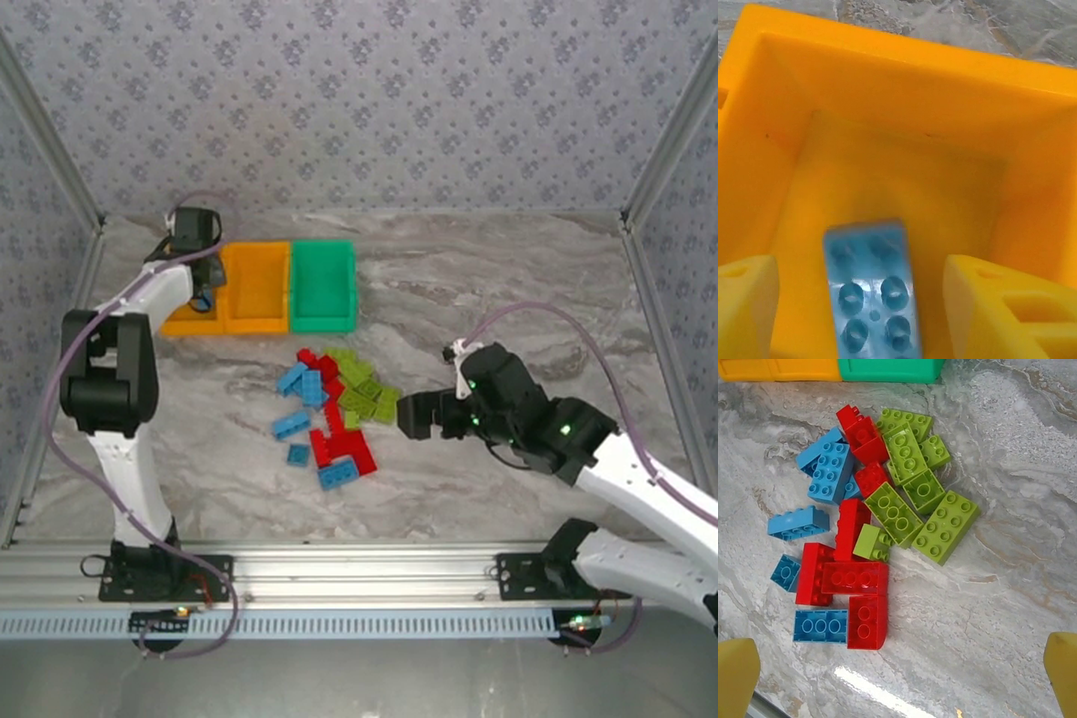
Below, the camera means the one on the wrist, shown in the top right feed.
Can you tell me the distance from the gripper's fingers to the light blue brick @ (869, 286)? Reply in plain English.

Approximately 0.053 meters.

